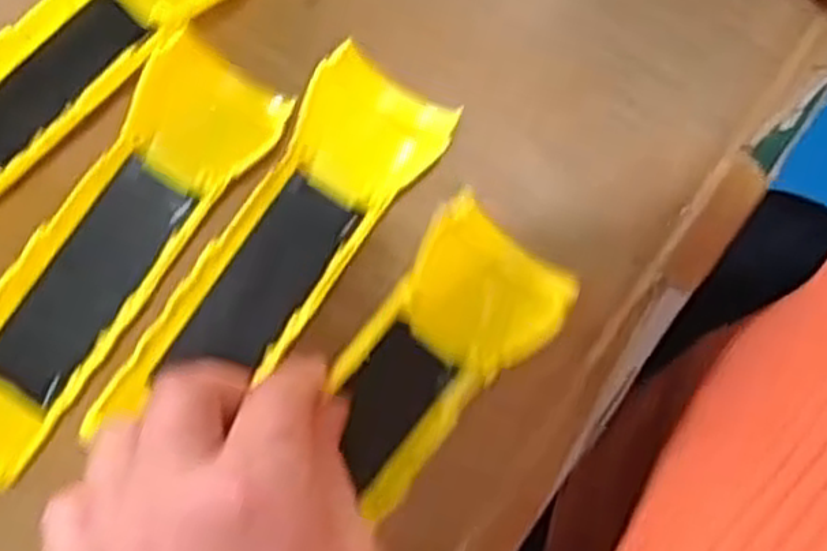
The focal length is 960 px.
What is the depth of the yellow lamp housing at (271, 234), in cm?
33.7
